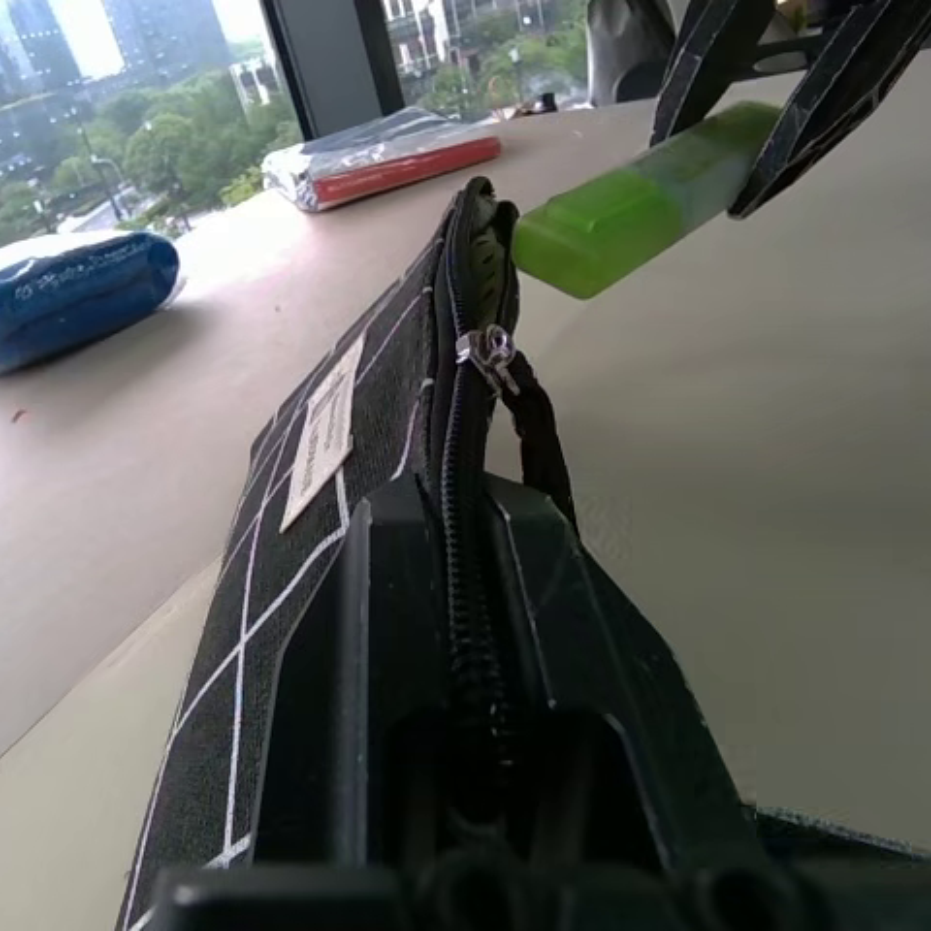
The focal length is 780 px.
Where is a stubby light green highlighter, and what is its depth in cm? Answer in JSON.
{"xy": [606, 227], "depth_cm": 15.2}
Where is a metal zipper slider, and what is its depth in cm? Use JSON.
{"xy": [489, 350], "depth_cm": 10.2}
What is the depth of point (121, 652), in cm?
24.0
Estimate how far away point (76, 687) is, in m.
0.232
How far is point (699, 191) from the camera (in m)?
0.185
